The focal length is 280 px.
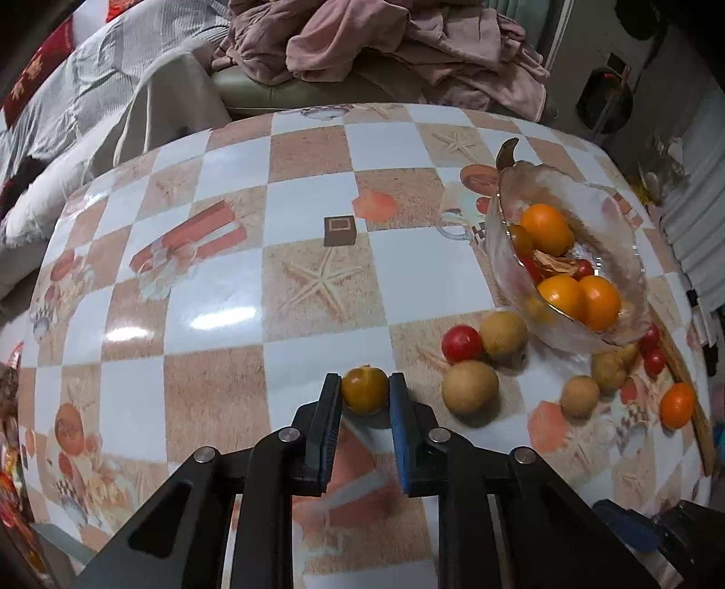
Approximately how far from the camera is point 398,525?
103 millimetres

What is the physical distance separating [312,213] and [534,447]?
195 mm

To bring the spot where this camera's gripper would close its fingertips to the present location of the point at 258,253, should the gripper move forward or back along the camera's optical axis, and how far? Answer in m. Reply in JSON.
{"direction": "forward", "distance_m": 0.029}

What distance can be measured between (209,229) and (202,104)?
0.619 metres

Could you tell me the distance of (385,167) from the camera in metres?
0.195

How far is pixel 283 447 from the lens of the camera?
0.069 metres

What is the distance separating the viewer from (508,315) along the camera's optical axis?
125mm

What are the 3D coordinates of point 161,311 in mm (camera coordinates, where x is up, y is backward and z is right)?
(-1, -142, -128)

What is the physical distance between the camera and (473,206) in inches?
7.21

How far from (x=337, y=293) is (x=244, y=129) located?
0.201 m

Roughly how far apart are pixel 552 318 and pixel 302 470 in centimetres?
11.8

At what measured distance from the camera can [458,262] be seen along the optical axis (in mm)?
163

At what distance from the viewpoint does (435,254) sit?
0.164m

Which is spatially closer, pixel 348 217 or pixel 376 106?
pixel 348 217

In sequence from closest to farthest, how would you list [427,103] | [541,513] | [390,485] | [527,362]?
1. [541,513]
2. [390,485]
3. [527,362]
4. [427,103]

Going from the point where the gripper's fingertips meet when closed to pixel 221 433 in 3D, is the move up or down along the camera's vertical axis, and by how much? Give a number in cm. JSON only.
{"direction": "down", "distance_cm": 2.7}

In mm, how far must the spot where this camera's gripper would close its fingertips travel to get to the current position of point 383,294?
49

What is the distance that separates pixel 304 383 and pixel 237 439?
46 mm

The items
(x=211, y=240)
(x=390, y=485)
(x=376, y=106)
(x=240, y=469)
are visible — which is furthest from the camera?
(x=376, y=106)

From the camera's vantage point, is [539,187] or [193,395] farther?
[539,187]

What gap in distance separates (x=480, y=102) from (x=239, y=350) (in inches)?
27.12

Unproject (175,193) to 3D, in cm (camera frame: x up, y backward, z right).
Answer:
(10.0, -18.4, -16.3)

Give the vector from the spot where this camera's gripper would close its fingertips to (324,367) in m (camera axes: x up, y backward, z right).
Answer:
(0.006, -0.004, -0.020)

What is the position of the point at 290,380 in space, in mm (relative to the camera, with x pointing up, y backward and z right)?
(-35, -131, -37)

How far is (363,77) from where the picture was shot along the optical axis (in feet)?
1.581

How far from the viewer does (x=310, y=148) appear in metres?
0.200

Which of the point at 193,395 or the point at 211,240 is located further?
the point at 211,240
